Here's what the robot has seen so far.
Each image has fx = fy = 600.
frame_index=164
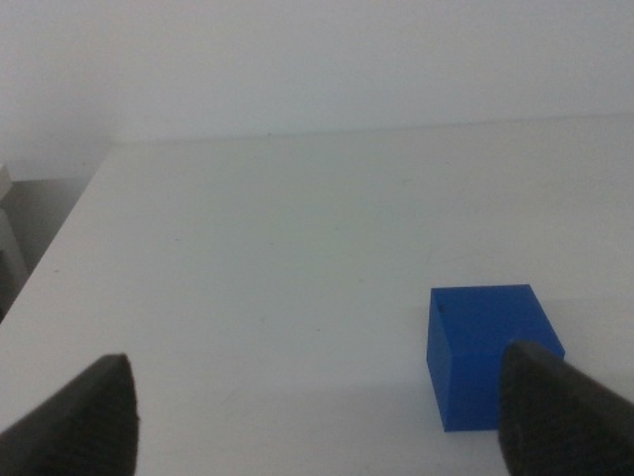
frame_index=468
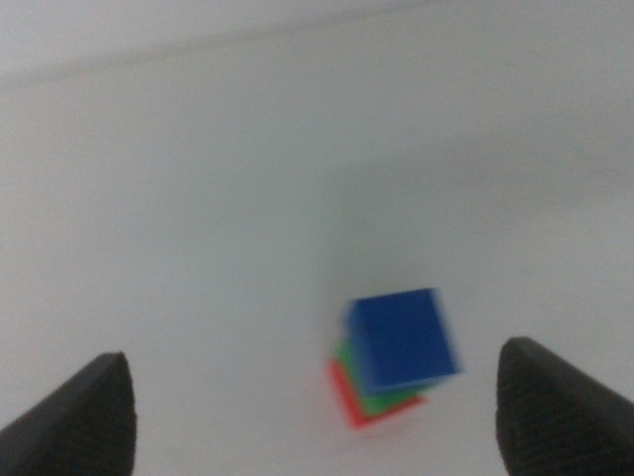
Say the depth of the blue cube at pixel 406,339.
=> Depth: 33.1 centimeters.
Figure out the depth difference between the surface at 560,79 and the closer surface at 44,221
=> Depth difference is 12.4 centimeters.
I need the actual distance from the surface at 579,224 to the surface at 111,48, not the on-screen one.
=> It comes to 45.1 centimeters.
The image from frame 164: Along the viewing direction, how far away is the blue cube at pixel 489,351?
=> It's 27.3 centimeters away.
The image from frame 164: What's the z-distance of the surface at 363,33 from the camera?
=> About 58.5 centimeters.
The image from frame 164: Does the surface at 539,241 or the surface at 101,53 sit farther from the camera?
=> The farther one is the surface at 101,53.
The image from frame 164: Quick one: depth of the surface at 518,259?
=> Close to 42.2 centimeters.
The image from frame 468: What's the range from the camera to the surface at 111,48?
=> 53.9 centimeters, roughly.
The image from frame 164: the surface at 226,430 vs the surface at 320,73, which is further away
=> I'd go with the surface at 320,73.
